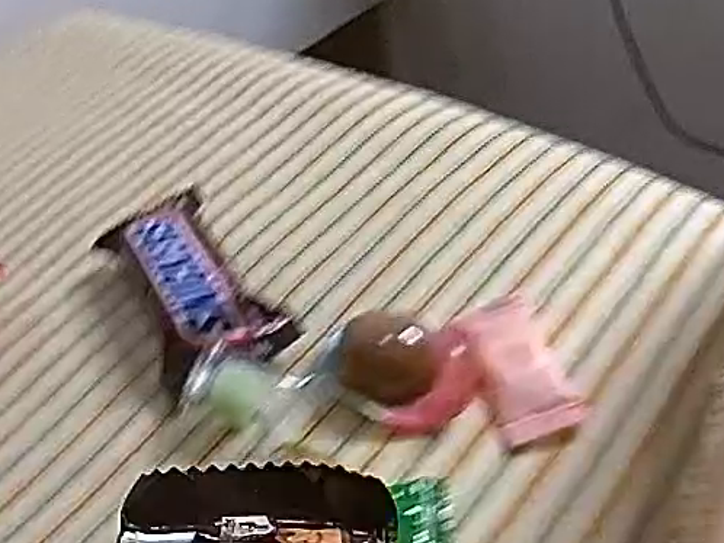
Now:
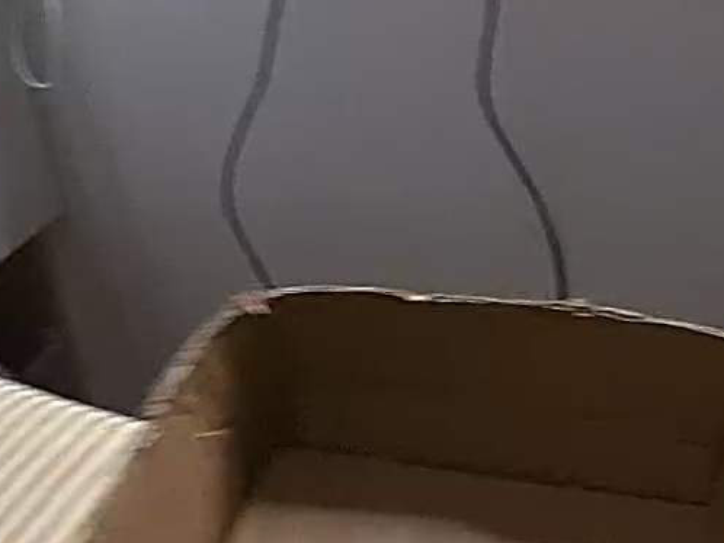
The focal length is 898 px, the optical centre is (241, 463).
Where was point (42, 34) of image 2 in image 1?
out of view
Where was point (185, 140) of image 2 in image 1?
out of view
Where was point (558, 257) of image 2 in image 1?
out of view
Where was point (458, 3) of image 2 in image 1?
out of view
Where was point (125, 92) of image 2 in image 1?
out of view
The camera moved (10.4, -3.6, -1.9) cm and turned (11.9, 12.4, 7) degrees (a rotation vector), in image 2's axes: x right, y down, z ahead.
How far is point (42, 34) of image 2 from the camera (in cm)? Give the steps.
Match in image 1: out of view, so can't triangulate
Depth ≈ 60.5 cm
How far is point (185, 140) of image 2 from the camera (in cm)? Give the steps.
Match in image 1: out of view, so can't triangulate
Depth ≈ 60.7 cm
